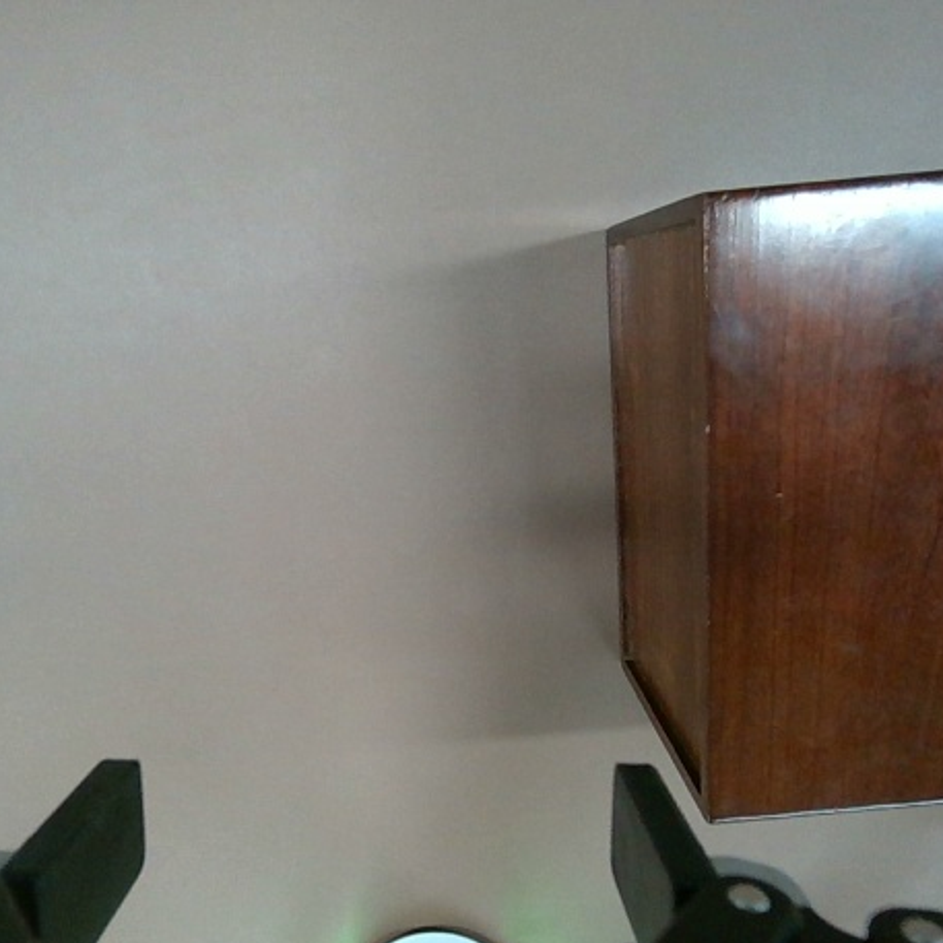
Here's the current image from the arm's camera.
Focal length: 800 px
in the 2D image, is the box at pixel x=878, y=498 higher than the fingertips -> yes
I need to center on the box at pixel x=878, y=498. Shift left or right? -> right
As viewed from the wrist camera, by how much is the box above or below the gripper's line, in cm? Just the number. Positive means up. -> 4.3
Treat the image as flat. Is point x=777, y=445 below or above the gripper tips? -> above
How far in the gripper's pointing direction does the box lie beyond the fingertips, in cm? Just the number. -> 25.8
